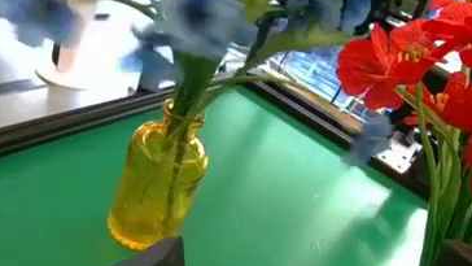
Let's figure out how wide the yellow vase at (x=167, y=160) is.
Approximately 5.9 cm.
